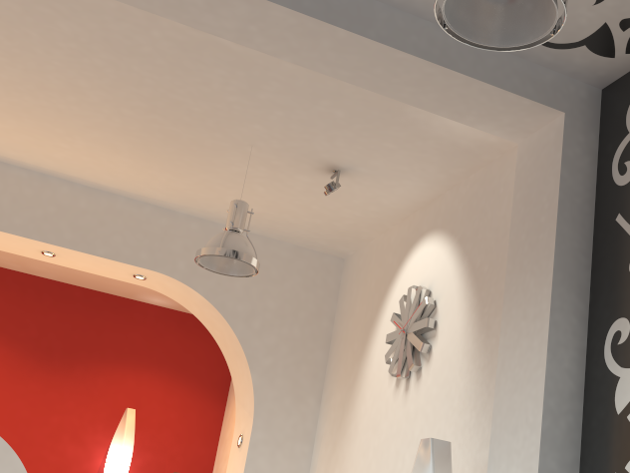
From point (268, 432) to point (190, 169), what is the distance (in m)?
2.05

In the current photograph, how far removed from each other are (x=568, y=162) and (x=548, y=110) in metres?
0.27

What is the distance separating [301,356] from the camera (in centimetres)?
683

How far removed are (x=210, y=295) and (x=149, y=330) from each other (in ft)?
9.88

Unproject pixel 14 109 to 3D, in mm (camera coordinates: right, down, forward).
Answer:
(-1855, -786, 5586)

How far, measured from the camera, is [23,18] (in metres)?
4.55

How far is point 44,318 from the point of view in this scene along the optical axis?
9.17 m

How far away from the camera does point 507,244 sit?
4.69 metres

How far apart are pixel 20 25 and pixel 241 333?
9.60 ft

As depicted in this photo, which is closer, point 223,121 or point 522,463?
point 522,463

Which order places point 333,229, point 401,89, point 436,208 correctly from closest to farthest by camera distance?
1. point 401,89
2. point 436,208
3. point 333,229

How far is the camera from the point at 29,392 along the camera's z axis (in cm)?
893

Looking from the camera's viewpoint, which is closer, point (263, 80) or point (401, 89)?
point (401, 89)

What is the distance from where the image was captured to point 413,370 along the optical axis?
5297mm

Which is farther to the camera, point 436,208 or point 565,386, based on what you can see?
point 436,208

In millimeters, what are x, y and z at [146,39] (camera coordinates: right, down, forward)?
(-853, -997, 4537)

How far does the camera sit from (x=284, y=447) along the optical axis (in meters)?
6.59

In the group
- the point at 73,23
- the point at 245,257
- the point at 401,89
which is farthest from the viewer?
the point at 245,257

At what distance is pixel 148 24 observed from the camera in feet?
14.4

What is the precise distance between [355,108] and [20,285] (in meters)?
5.54

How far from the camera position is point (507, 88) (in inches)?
158

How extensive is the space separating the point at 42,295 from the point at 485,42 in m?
7.43

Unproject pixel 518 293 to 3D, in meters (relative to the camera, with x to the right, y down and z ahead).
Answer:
(0.95, 0.27, 4.05)
